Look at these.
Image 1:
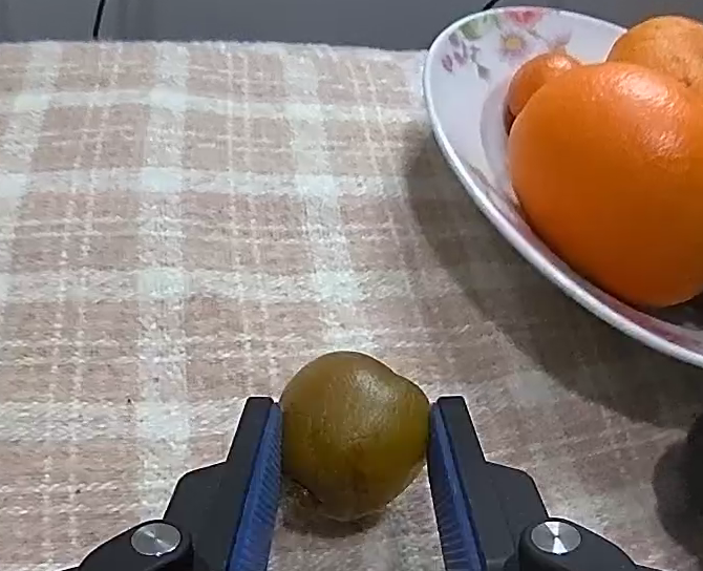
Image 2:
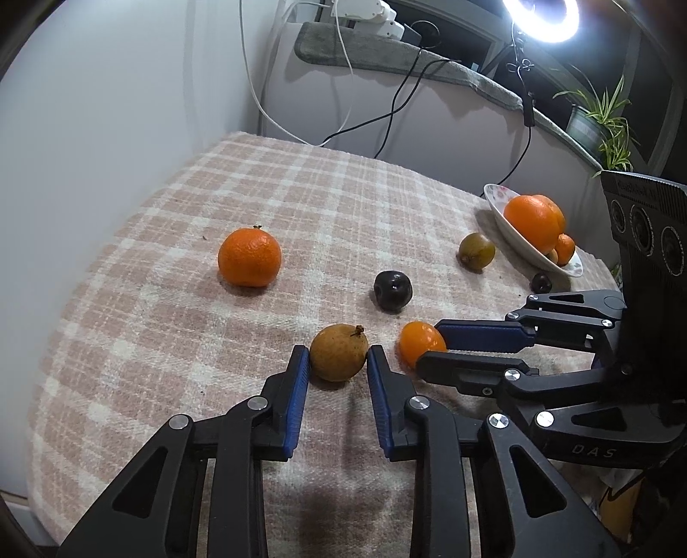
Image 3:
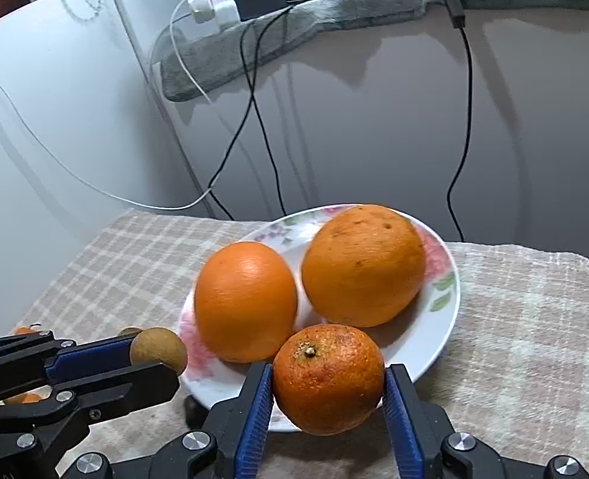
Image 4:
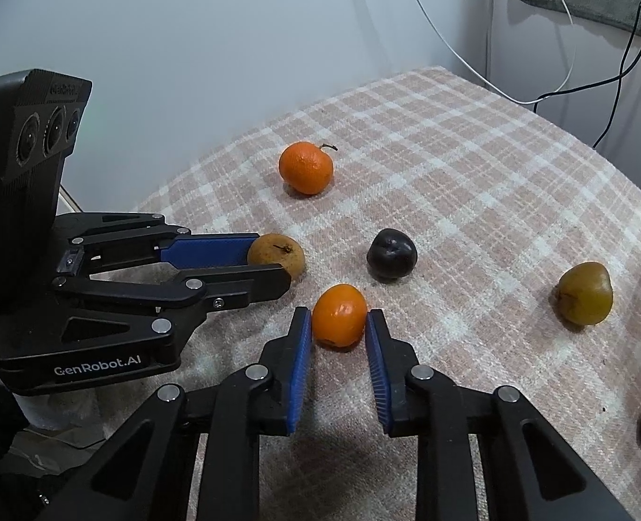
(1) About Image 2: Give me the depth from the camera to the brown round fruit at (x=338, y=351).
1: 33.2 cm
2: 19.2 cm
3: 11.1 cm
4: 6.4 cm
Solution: 3: 11.1 cm
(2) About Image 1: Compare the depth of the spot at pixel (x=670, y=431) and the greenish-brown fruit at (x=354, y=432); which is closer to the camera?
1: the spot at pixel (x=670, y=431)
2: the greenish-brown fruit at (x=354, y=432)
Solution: 2: the greenish-brown fruit at (x=354, y=432)
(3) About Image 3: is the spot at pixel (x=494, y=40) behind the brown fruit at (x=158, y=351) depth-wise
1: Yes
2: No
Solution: 1: Yes
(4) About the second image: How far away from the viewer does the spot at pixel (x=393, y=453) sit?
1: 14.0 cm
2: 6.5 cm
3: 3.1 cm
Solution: 2: 6.5 cm
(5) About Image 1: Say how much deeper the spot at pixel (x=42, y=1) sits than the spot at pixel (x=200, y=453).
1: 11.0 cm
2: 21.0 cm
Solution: 2: 21.0 cm
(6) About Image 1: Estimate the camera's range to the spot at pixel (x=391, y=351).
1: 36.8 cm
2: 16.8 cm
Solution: 2: 16.8 cm
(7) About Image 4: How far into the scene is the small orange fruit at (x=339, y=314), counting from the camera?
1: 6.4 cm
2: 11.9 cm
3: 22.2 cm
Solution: 2: 11.9 cm
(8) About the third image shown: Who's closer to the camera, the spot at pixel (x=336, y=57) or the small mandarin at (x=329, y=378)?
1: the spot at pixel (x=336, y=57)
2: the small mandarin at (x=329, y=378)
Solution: 2: the small mandarin at (x=329, y=378)
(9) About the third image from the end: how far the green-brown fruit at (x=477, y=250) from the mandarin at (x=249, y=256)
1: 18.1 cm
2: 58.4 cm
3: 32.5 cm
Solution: 1: 18.1 cm
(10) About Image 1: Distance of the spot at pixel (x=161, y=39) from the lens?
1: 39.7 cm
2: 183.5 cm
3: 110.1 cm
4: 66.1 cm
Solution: 1: 39.7 cm
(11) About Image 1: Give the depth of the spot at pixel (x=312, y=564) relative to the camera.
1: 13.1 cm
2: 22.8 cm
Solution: 1: 13.1 cm
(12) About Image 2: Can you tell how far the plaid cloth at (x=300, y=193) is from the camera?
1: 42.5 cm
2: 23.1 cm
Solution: 2: 23.1 cm
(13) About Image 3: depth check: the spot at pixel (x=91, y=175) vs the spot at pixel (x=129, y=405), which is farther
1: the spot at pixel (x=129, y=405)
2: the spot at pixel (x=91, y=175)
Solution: 2: the spot at pixel (x=91, y=175)
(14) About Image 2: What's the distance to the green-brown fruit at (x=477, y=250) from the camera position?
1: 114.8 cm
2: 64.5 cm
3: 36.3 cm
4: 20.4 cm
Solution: 4: 20.4 cm
